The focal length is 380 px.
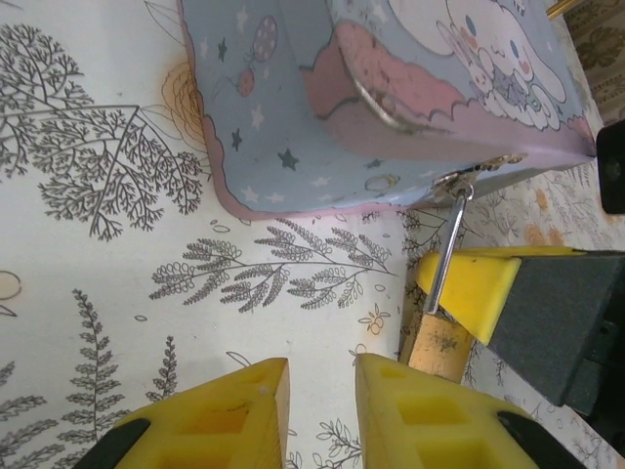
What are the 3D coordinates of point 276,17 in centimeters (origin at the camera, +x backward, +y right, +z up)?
(-9.3, -1.0, 5.4)

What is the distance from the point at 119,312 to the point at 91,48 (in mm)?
87

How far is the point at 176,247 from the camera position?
122 millimetres

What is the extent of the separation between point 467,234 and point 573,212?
0.671 ft

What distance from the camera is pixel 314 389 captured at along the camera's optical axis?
0.453 ft

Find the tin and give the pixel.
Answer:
(371, 98)

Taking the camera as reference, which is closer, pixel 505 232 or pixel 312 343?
pixel 312 343

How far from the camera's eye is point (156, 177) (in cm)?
12.5

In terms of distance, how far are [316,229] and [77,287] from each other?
0.291 feet

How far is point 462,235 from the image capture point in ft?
0.748

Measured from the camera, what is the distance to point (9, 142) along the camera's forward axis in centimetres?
10.3

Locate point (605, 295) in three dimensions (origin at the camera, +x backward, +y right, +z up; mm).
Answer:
(-131, 101, -21)

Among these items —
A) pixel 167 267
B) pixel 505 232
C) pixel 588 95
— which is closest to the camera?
pixel 167 267

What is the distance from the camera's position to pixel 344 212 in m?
0.171

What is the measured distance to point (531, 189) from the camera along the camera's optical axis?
0.315m

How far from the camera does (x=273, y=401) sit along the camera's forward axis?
0.069 metres

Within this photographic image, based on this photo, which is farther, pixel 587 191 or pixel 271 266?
pixel 587 191

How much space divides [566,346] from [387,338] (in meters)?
0.067
